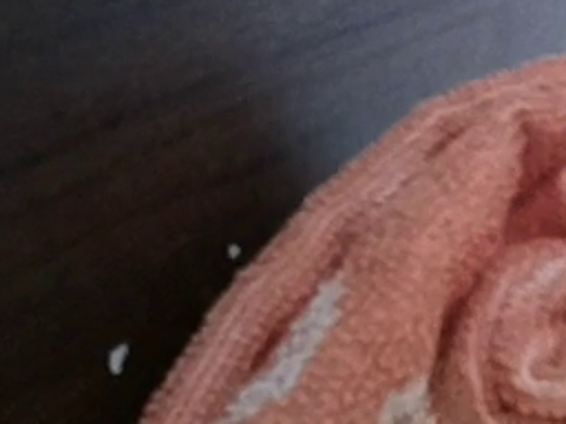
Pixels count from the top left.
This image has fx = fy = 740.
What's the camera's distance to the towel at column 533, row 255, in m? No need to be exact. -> 0.09
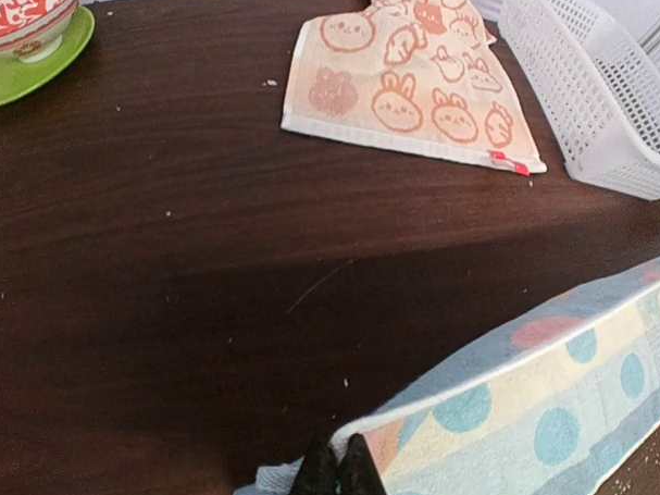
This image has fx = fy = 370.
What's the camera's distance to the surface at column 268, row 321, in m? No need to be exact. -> 0.21
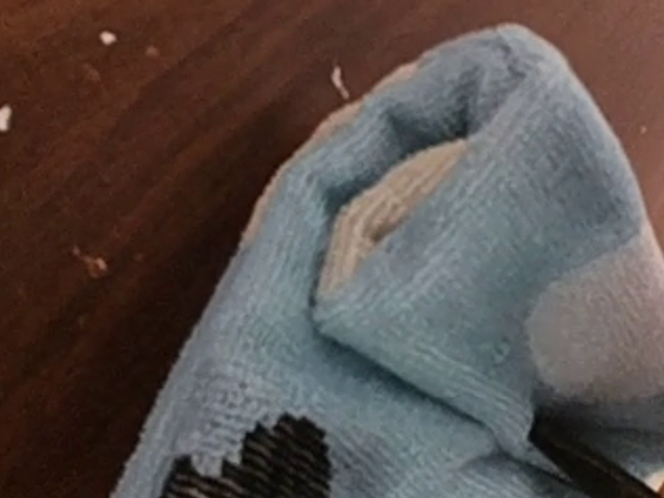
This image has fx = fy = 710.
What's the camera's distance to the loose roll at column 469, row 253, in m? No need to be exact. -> 0.11
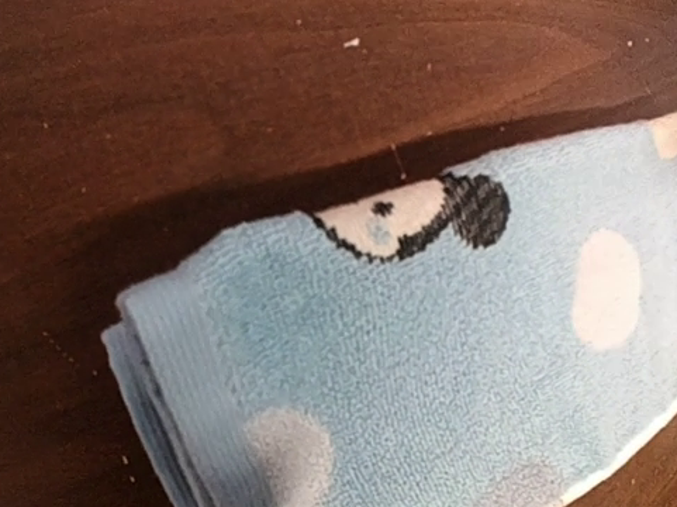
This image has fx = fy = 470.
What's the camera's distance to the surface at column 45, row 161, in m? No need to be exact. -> 0.11
